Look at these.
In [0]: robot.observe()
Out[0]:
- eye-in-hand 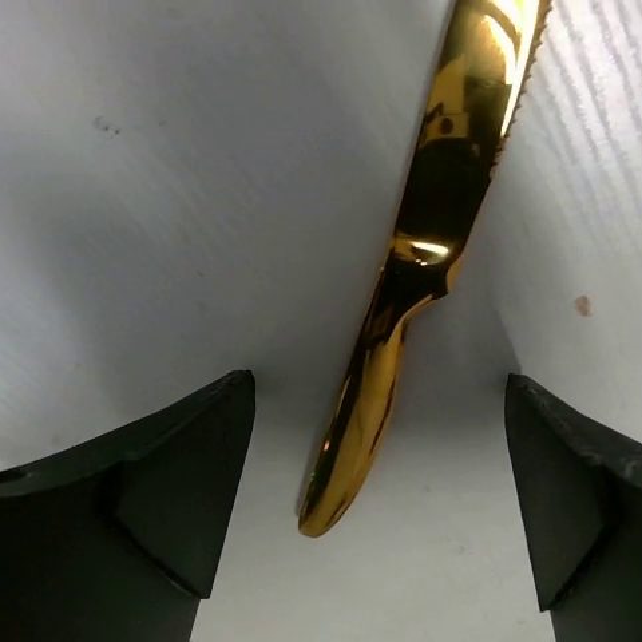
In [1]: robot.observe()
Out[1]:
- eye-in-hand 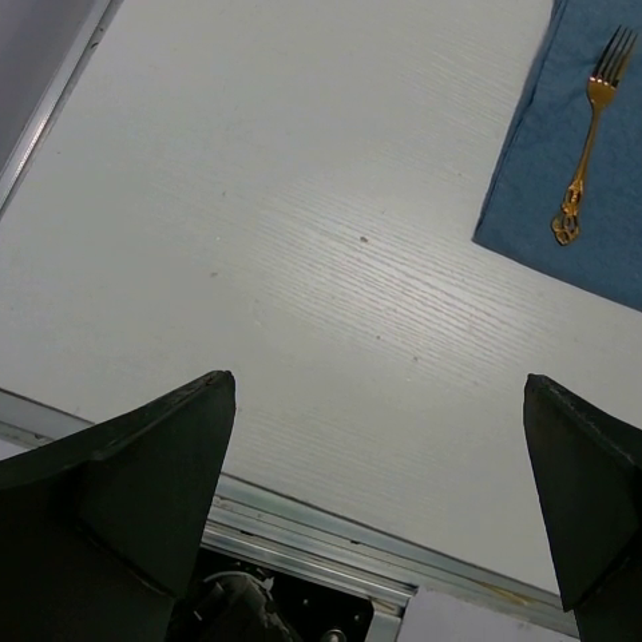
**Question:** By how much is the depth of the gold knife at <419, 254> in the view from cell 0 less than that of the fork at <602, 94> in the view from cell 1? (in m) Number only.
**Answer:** 0.350

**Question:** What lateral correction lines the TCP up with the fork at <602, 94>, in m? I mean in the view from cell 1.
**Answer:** right: 0.191

